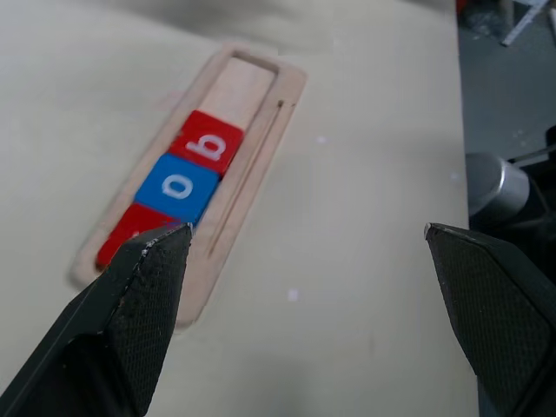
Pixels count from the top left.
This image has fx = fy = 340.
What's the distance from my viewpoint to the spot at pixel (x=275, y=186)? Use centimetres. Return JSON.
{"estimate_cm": 18.7}

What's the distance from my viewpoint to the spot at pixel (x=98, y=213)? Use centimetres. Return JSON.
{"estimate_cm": 16.3}

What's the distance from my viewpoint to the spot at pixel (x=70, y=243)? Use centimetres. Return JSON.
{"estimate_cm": 15.4}

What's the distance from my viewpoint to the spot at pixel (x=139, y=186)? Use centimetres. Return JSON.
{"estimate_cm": 17.0}

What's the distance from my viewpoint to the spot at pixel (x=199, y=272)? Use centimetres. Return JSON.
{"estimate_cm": 15.7}

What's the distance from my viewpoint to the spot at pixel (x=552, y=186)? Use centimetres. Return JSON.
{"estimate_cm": 35.6}

